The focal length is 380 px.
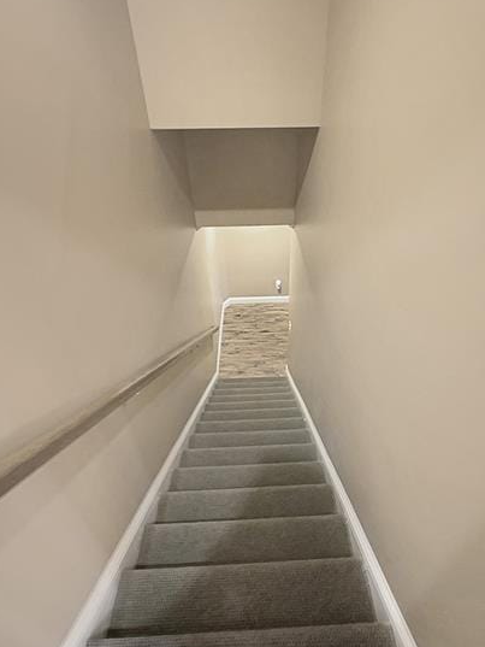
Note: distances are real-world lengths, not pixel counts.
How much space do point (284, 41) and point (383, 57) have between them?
122 cm

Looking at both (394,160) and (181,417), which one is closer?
(394,160)

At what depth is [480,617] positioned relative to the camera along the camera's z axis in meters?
0.70

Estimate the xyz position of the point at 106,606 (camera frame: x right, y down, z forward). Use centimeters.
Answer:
(-42, 88, 124)

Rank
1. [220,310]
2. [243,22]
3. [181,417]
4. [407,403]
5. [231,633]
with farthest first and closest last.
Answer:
1. [220,310]
2. [181,417]
3. [243,22]
4. [231,633]
5. [407,403]

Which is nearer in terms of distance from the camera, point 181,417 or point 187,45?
point 187,45

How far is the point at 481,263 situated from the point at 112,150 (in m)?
1.39

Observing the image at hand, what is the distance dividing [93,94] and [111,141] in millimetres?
175

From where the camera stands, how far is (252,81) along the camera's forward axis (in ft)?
7.03

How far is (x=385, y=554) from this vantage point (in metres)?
1.19

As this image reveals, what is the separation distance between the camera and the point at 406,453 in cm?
98

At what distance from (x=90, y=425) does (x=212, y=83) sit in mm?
2025

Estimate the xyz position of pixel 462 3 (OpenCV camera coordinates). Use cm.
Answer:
(39, -57, 63)

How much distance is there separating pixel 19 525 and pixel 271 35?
2.35 meters

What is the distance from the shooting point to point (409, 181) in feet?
2.94

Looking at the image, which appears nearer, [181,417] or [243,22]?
[243,22]

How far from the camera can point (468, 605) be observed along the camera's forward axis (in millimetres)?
737

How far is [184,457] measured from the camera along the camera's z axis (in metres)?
2.39

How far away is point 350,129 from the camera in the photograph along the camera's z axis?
4.81 ft

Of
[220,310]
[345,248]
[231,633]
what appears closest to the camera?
[231,633]

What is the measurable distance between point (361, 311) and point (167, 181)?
175cm

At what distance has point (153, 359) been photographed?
198cm

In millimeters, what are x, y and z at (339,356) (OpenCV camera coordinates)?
(471, 150, 1783)
